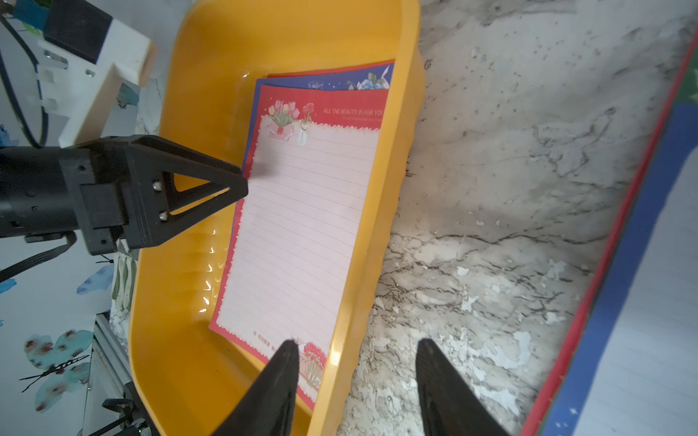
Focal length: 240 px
### Checking: how far is the point at (358, 400) from my camera right now?
196 mm, roughly.

### Checking: how far is the point at (344, 52) from my camera right now?
201 mm, roughly.

### Checking: how far is the point at (368, 80) from my camera right now?
195 mm, roughly.

### Checking: how far is the point at (189, 121) from my camera right now?
246 mm, roughly.

### Checking: how far is the point at (554, 419) from my camera right now?
128 mm, roughly.

